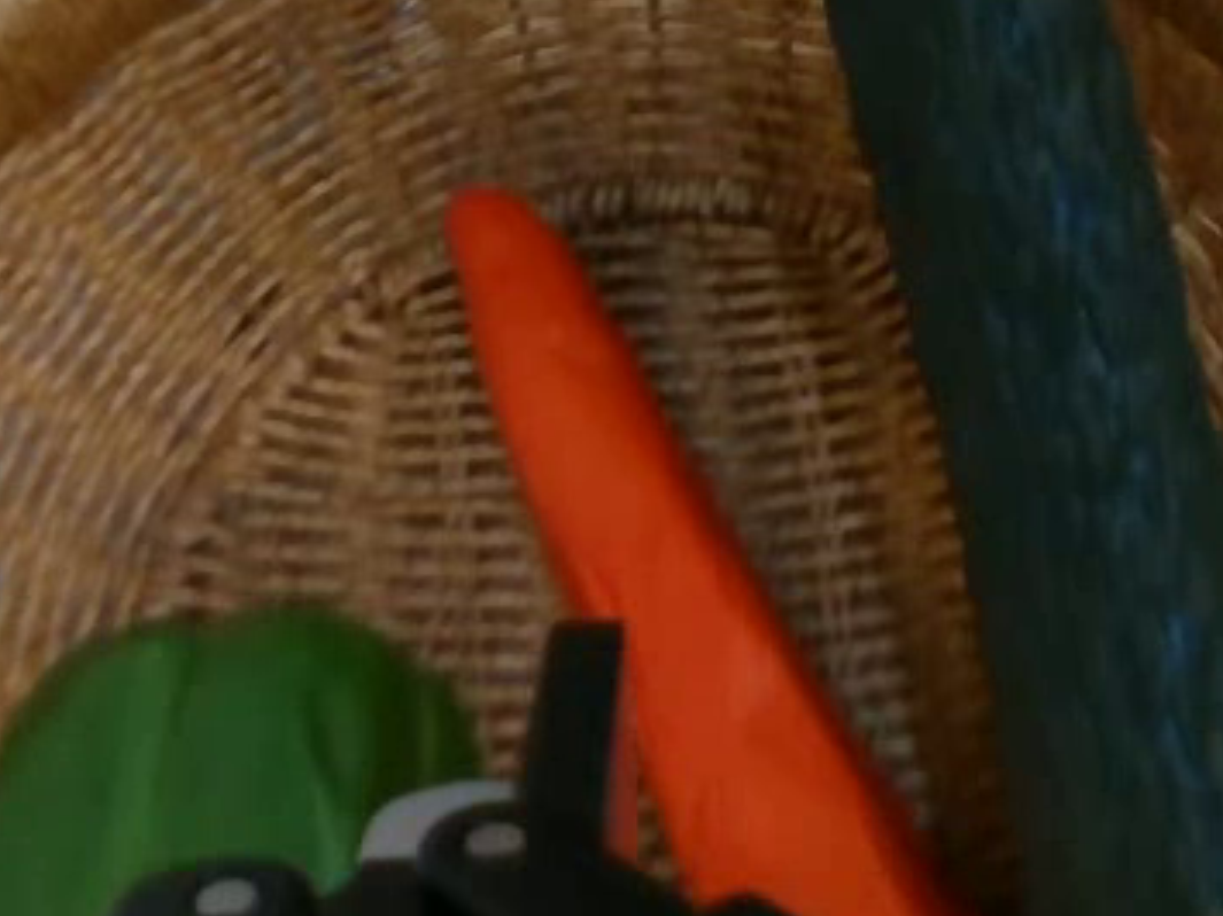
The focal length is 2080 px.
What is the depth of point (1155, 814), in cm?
23.9
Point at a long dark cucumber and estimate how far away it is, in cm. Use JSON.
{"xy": [1179, 845], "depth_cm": 23.8}
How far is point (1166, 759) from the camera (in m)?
0.240
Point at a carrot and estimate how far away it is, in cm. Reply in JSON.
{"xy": [780, 810], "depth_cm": 28.8}
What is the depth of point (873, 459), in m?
0.333
